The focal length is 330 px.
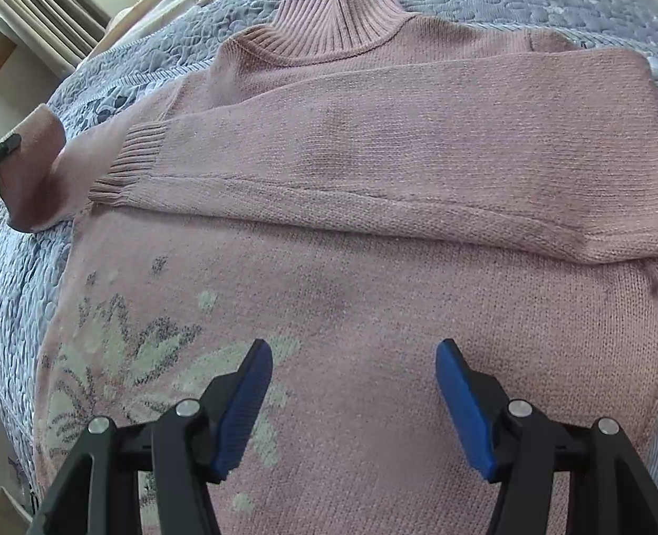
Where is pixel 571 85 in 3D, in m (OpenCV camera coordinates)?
(0.141, -0.109, 0.128)

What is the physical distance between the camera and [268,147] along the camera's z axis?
0.204 m

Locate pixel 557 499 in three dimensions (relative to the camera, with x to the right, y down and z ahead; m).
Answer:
(0.087, 0.093, 0.078)

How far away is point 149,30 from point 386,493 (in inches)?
28.44

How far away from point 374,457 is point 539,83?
0.724 feet

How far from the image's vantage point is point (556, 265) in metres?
0.115

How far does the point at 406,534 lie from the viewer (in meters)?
0.099

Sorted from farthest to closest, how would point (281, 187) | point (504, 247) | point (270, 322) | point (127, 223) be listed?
1. point (127, 223)
2. point (281, 187)
3. point (270, 322)
4. point (504, 247)

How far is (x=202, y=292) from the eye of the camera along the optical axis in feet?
0.591

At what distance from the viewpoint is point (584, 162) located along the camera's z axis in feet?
0.391

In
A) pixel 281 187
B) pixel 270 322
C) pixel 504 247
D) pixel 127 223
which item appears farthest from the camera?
pixel 127 223

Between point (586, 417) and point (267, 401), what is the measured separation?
141 mm

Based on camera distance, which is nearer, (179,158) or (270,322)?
(270,322)

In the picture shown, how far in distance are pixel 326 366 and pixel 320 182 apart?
0.099m

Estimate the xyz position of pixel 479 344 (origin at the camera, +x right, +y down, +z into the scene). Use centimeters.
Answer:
(6.0, 3.1, 11.8)

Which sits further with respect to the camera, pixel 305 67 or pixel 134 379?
pixel 305 67

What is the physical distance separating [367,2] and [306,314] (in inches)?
11.93

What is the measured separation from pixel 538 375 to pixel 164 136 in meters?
0.328

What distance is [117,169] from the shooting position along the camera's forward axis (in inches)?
10.47

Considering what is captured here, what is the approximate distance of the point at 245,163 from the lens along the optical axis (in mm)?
206

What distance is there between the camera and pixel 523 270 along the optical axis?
122 millimetres

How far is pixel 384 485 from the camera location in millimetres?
111
